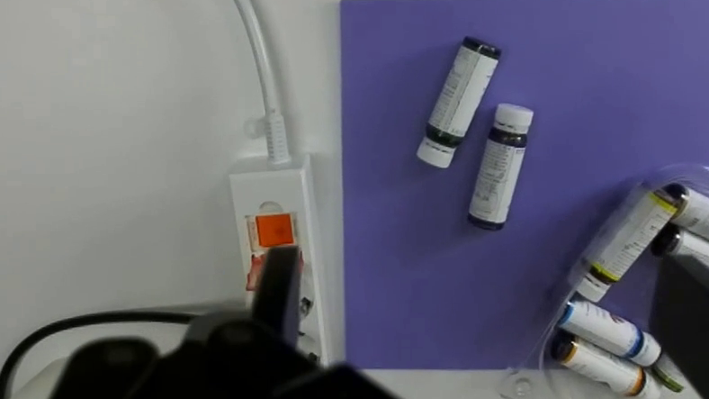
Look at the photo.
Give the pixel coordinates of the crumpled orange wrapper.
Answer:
No crumpled orange wrapper in this image.
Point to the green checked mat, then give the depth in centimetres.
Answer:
No green checked mat in this image.
